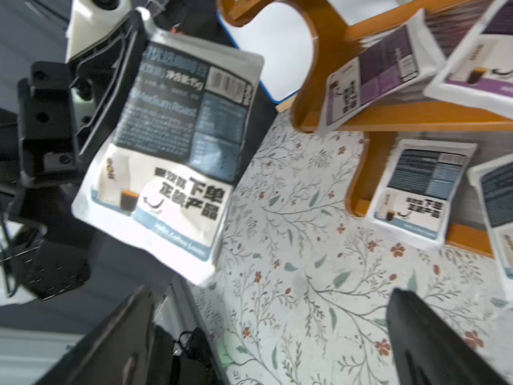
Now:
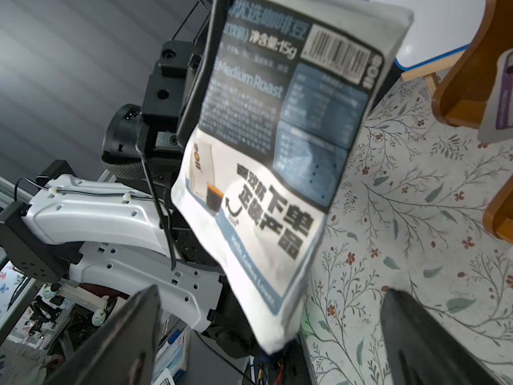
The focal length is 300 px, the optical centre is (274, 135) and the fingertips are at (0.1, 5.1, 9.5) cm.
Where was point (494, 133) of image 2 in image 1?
[326, 129]
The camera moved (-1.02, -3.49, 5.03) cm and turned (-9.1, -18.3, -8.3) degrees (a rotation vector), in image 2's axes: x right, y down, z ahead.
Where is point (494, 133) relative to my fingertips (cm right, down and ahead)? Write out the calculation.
Same point in image 1: (326, 129)
Lens distortion: small
With the camera's turn undone = (326, 129) rotated by (9.1, 18.3, 8.3) degrees = (440, 93)
Shift in x = 440 - 494 = -54 px
Pixels from centre = 440 - 274 = 166 px
Depth = (focal length * move right - pixels from centre * move ahead) / shift = (300 * (-1.02) - 166 * 5.03) / (-54) = (-306 - 834.98) / (-54) = -1140.98 / (-54) = 21.1 cm
Right of the camera = (x - centre x) * depth / focal length = (494 - 274) * 21.1 / 300 = 15.5 cm
Down from the camera = (y - centre y) * depth / focal length = (133 - 135) * 21.1 / 300 = -0.1 cm
Offset = (right, down, depth) - fingertips = (15.5, -0.1, 21.1) - (0.1, 5.1, 9.5) = (15.4, -5.2, 11.6) cm
Between the fingers? no
